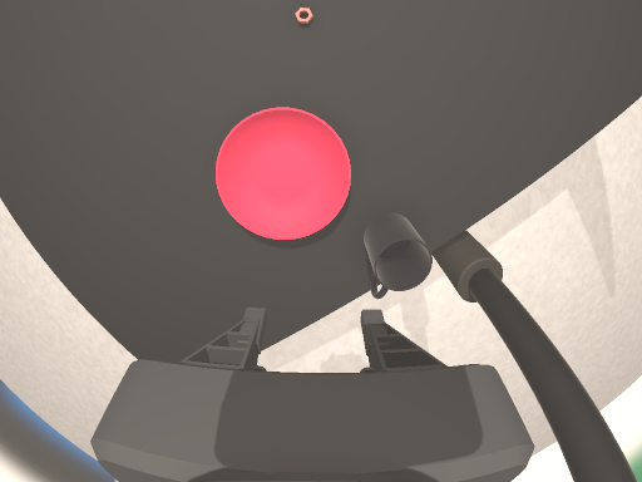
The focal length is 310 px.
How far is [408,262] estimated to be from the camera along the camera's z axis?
1.454 ft

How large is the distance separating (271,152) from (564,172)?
1.610 metres

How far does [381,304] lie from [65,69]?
154.3cm

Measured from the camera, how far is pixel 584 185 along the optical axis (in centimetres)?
129.0

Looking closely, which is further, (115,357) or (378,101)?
(115,357)

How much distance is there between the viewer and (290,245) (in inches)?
18.48

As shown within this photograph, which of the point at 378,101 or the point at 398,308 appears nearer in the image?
the point at 378,101

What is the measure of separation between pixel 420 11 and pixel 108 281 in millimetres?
681

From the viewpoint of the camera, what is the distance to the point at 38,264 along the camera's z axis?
1.443 meters

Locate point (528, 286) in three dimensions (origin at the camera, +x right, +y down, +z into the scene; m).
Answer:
(1.217, 0.268, 1.548)

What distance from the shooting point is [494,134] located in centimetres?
40.0

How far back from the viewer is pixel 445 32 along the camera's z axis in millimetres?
340

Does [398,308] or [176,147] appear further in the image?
[398,308]

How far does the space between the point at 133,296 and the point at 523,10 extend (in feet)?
2.700

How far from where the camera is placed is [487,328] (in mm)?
1661

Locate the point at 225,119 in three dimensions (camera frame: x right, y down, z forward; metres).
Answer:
(-0.130, -0.164, 0.391)

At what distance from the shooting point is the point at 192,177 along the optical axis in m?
0.422
